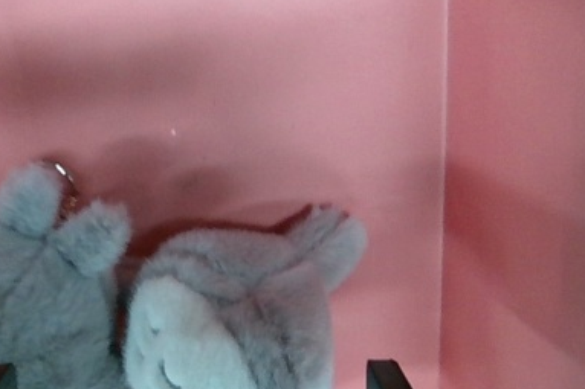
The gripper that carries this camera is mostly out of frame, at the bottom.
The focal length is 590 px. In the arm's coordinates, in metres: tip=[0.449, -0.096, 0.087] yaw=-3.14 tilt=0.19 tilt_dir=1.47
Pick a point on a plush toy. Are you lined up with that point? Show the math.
Plush toy: at (229, 337)
Where the gripper would land: (200, 294)
Error right in the image ≈ 0.010 m
Error up in the image ≈ -0.010 m
Image right, in the arm's axes = (cos(yaw), sin(yaw)) = (cos(-3.14), sin(-3.14)) = (-1.000, -0.002)
Image up, in the arm's axes = (-sin(yaw), cos(yaw)) = (0.002, -1.000)
Move = error right × image right + error up × image up = 0.010 × (-1.000, -0.002) + (-0.010) × (0.002, -1.000) = (-0.010, 0.010) m
Goal = tip + move = (0.449, -0.096) + (-0.010, 0.010) = (0.439, -0.086) m
Distance to move = √((-0.010)² + 0.010²) = 0.014 m
Lined up (within 0.02 m)? 0.014 < 0.02, so yes
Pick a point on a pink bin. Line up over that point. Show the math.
Pink bin: at (371, 2)
Where the gripper would land: (200, 294)
Error right in the image ≈ 0.063 m
Error up in the image ≈ 0.095 m
Image right, in the arm's axes = (cos(yaw), sin(yaw)) = (cos(-3.14), sin(-3.14)) = (-1.000, -0.002)
Image up, in the arm's axes = (-sin(yaw), cos(yaw)) = (0.002, -1.000)
Move = error right × image right + error up × image up = 0.063 × (-1.000, -0.002) + 0.095 × (0.002, -1.000) = (-0.063, -0.095) m
Goal = tip + move = (0.449, -0.096) + (-0.063, -0.095) = (0.386, -0.191) m
Distance to move = √((-0.063)² + (-0.095)²) = 0.114 m
Lined up before moving (within 0.02 m)? 0.114 ≥ 0.02, so no
